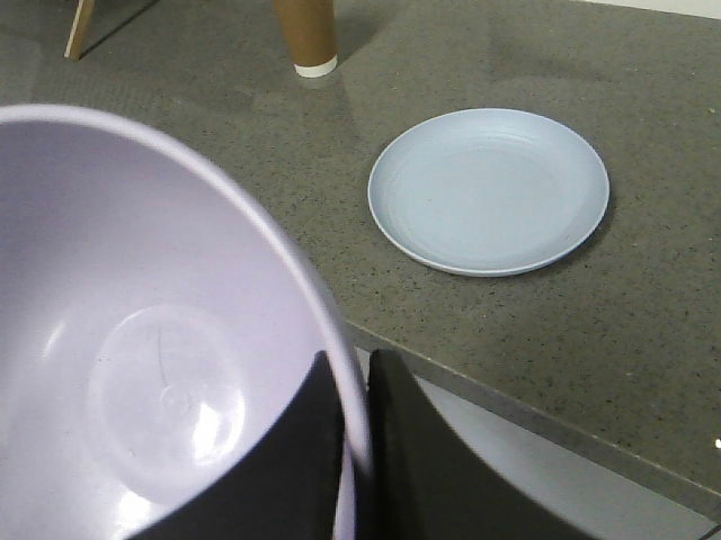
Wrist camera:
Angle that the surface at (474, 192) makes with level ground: 2°
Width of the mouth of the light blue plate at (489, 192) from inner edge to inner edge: 21 centimeters
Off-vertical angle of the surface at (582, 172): 51°
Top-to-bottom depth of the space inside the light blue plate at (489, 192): 2 centimeters
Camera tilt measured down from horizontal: 51°
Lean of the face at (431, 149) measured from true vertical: 68°
